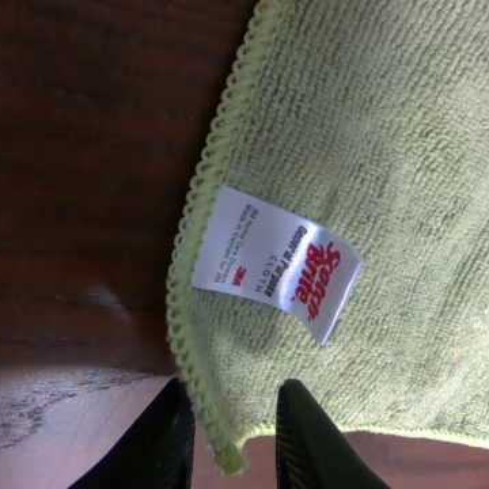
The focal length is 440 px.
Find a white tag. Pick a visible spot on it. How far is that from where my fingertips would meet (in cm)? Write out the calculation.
Where the fingertips would meet: pixel (227, 401), depth ~ 9.5 cm
White tag: pixel (273, 260), depth ~ 9.9 cm
Forward = object depth - fingertip depth = 9.9 - 9.5 = 0.4 cm
Right of the fingertips ~ 1.0 cm
Down from the fingertips ~ -3.0 cm
Straight-line distance = sqrt(forward**2 + right**2 + down**2) = sqrt(0.4**2 + 1.0**2 + (-3.0)**2) = 3.2 cm
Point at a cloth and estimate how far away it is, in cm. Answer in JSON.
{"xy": [442, 124], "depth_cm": 10.5}
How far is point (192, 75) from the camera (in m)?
0.080
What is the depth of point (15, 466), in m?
0.098
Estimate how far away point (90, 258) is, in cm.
8.6
